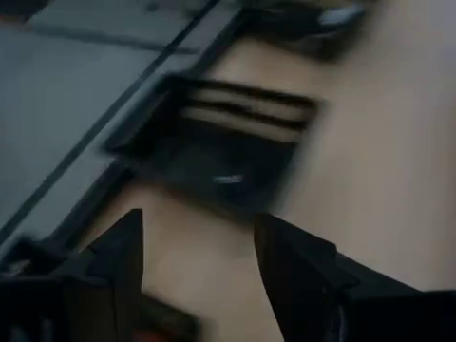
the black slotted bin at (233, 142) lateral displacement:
right: 33 mm
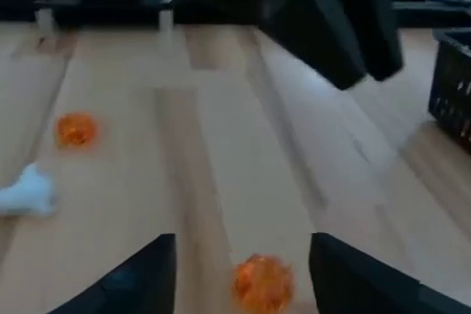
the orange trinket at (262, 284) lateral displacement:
right: 11 mm
